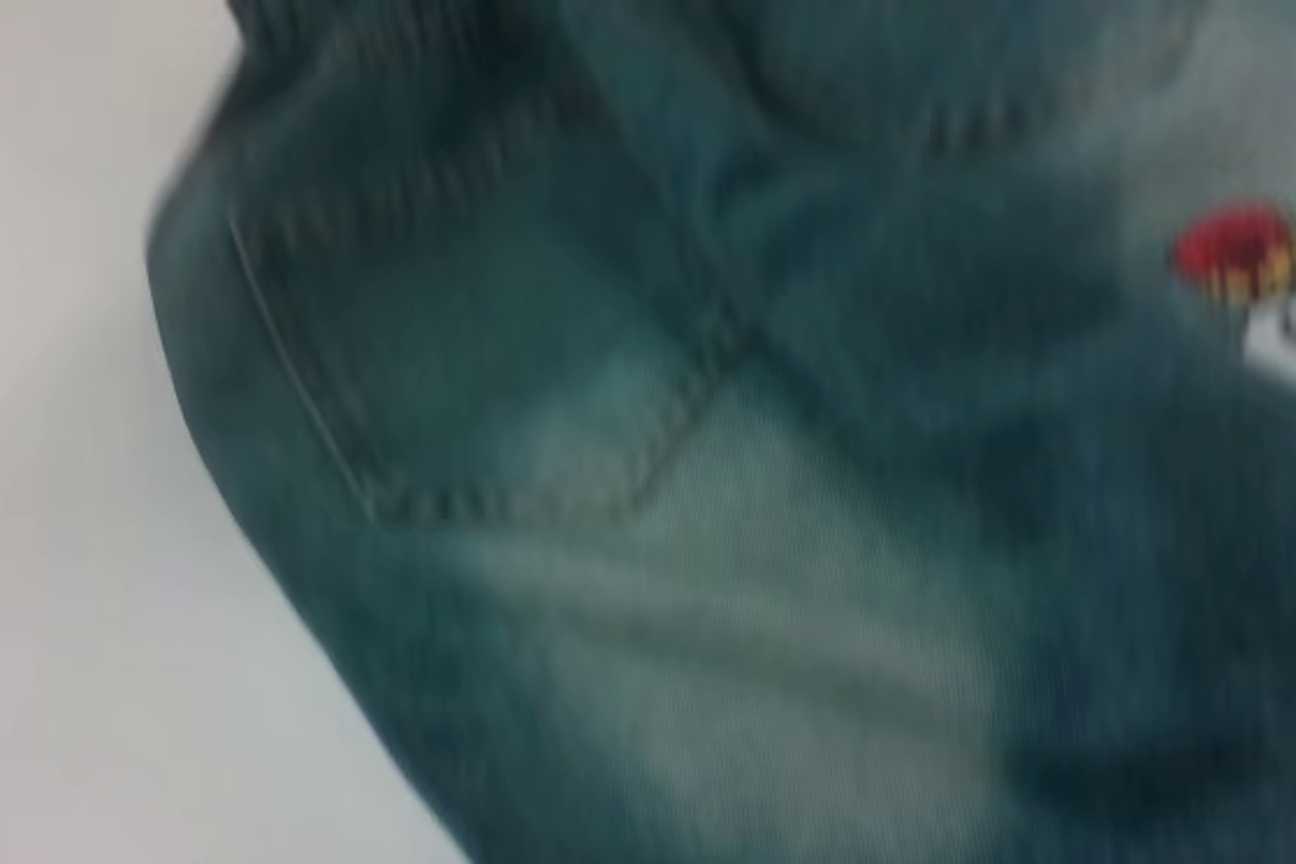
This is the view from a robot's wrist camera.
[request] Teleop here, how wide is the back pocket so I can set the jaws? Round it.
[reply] approximately 11 cm
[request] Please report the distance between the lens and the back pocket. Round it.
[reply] approximately 37 cm
